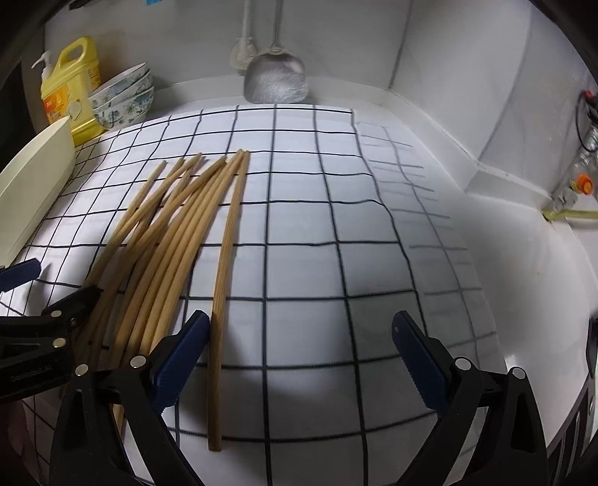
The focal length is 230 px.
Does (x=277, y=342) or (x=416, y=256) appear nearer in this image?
(x=277, y=342)

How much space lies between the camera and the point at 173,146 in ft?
0.702

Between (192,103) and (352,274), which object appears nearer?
(352,274)

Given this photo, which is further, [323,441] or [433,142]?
[433,142]

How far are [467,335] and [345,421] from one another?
101 mm

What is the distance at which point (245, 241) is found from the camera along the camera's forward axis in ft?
0.492

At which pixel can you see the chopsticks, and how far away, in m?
(168, 243), 0.140 m

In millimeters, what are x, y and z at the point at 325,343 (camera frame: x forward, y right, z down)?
(116, 13, 47)

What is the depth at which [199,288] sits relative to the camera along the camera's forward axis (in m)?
0.128

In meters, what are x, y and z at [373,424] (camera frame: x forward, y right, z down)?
(0.091, 0.037, 0.087)

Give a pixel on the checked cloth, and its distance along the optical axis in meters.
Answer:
(318, 224), 0.162 meters

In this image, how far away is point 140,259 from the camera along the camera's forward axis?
131 millimetres

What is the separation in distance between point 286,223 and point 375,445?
0.150 m

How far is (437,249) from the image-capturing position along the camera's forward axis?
16.2 centimetres

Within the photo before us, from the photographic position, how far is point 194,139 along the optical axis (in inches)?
8.65

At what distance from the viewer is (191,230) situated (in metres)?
0.147

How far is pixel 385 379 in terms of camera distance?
0.345 feet

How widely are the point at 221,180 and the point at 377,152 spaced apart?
0.171 metres

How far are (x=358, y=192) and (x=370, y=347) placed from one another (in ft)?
0.411
